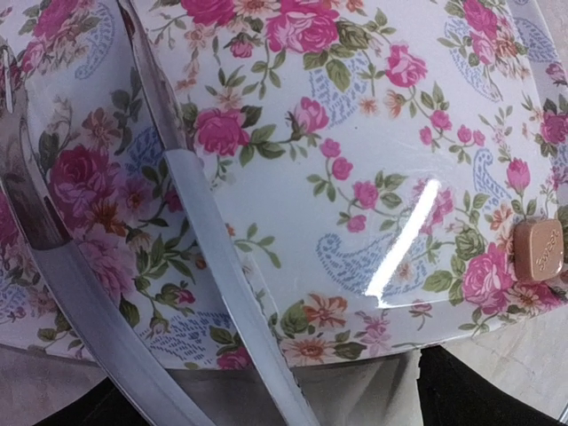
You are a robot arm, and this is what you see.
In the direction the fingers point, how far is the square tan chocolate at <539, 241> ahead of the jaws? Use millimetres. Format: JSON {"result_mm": 16}
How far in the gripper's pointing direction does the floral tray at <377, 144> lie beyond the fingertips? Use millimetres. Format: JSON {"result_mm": 34}
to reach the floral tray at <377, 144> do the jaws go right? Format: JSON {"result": true}
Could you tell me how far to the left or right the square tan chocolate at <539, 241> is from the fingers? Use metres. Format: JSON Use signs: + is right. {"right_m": 0.097}
